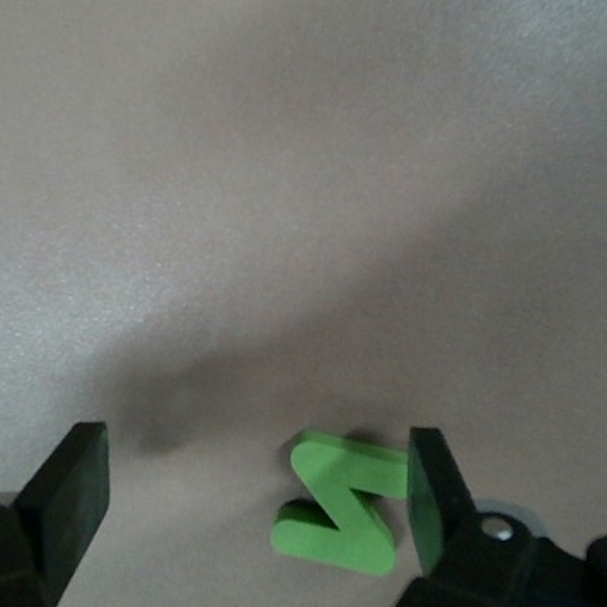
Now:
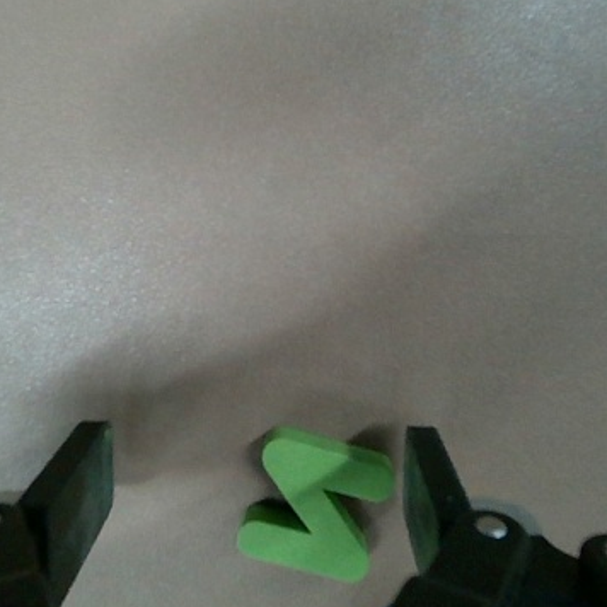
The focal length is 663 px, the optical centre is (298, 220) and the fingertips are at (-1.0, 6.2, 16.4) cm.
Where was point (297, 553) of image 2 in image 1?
[328, 549]
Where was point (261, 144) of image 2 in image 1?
[277, 166]
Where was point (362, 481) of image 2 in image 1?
[385, 479]
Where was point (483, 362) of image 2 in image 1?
[496, 362]
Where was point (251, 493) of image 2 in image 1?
[283, 492]
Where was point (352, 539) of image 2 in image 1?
[379, 535]
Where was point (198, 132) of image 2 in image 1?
[218, 157]
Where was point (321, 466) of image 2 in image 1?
[345, 466]
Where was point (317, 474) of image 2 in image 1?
[343, 474]
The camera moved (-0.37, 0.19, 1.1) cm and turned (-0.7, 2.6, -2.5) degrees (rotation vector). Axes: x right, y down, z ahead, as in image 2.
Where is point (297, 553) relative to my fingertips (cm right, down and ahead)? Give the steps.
In image 1: (328, 549)
Lens distortion: small
Without the rotation = (328, 549) rotated by (0.7, -2.6, 2.5) degrees = (284, 539)
Shift in y = 539 - 553 = -14 px
Pixels from centre = 539 - 220 = 319 px
Depth = (focal length * move down - pixels from centre * move ahead) / shift = (663 * 0.19 - 319 * 1.1) / (-14) = (125.97 - 350.9) / (-14) = -224.93 / (-14) = 16.1 cm
Right of the camera = (x - centre x) * depth / focal length = (297 - 298) * 16.1 / 663 = 0.0 cm
Down from the camera = (y - centre y) * depth / focal length = (553 - 220) * 16.1 / 663 = 8.1 cm
From the fingertips = (right, down, depth) - fingertips = (0.0, 8.1, 16.1) - (-1.0, 6.2, 16.4) = (1.0, 1.9, -0.3) cm
If I closed now, would that point be between the fingertips? no
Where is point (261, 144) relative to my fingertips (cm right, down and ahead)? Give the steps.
In image 1: (277, 166)
Lens distortion: small
Without the rotation = (277, 166) rotated by (0.7, -2.6, 2.5) degrees = (249, 156)
Shift in x = 249 - 261 = -12 px
Pixels from centre = 249 - 298 = -49 px
Depth = (focal length * move right - pixels from centre * move ahead) / shift = (663 * (-0.37) - (-49) * 1.1) / (-12) = (-245.31 - (-53.9)) / (-12) = -191.41 / (-12) = 16.0 cm
Right of the camera = (x - centre x) * depth / focal length = (261 - 298) * 16.0 / 663 = -0.9 cm
Down from the camera = (y - centre y) * depth / focal length = (144 - 220) * 16.0 / 663 = -1.8 cm
From the fingertips = (right, down, depth) - fingertips = (-0.9, -1.8, 16.0) - (-1.0, 6.2, 16.4) = (0.1, -8.0, -0.4) cm
If I closed now, would that point be between the fingertips? no
